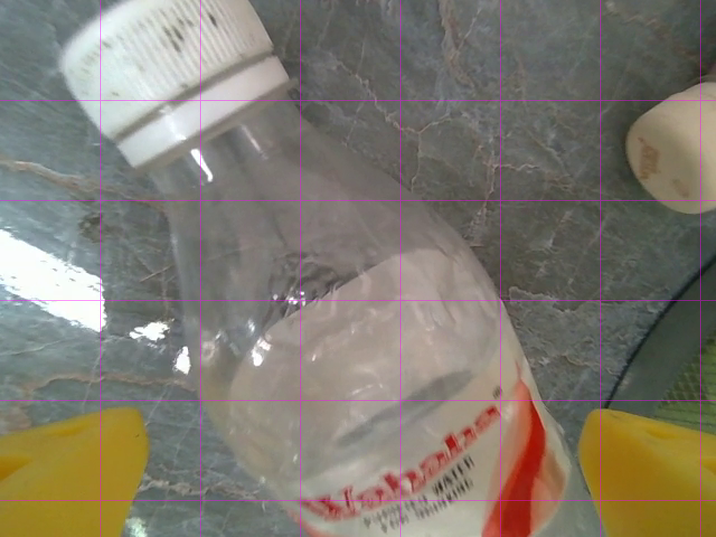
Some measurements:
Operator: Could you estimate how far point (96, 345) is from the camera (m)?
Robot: It's 0.12 m away.
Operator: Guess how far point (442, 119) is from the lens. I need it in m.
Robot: 0.12 m or so.
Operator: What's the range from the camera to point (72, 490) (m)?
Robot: Close to 0.07 m.
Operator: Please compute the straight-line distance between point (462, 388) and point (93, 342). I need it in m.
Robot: Looks like 0.10 m.
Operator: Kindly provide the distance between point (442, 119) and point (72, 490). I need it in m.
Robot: Estimated: 0.11 m.
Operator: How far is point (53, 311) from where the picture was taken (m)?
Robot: It's 0.11 m away.
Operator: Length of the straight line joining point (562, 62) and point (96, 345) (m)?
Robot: Somewhere around 0.15 m.
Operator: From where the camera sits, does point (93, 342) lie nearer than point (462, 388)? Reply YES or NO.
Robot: NO.
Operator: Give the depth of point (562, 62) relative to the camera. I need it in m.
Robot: I'd estimate 0.12 m.
